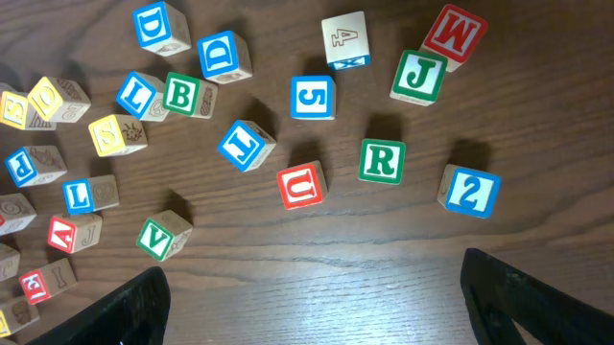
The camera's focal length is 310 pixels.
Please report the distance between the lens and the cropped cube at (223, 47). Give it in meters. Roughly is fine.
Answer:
0.24
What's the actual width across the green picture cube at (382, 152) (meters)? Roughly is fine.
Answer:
0.03
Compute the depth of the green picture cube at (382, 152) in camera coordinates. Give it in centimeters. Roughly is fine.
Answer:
22
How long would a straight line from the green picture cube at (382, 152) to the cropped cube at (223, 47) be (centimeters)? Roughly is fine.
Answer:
14
